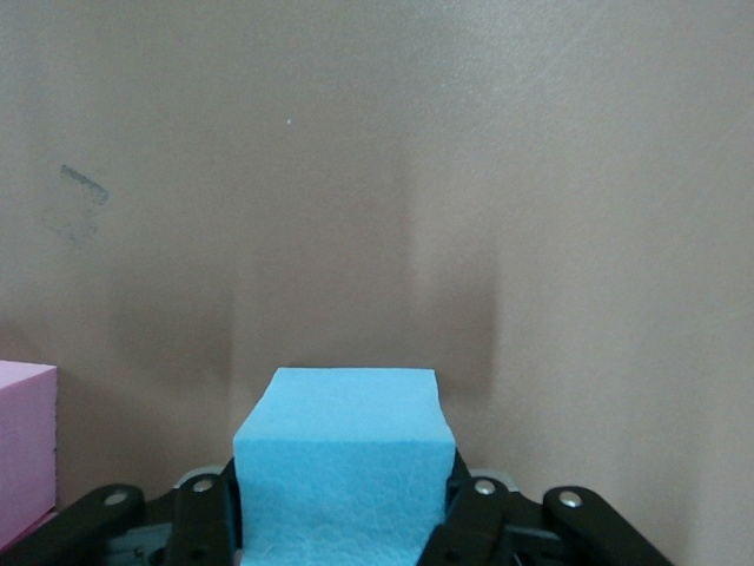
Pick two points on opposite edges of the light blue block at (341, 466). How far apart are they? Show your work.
Real span ≈ 5.2 cm
Endpoints: (236, 466), (451, 466)
Apparent span = 451 − 236 = 215 px
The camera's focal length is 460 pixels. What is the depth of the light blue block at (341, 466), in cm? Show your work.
Depth = focal length × real span / apparent span = 460 × 5.2 / 215 = 11.1 cm
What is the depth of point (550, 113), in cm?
16.0
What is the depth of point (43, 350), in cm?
17.8
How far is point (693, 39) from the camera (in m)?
0.156
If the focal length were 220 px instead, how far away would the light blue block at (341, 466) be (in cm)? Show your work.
Depth = focal length × real span / apparent span = 220 × 5.2 / 215 = 5.3 cm
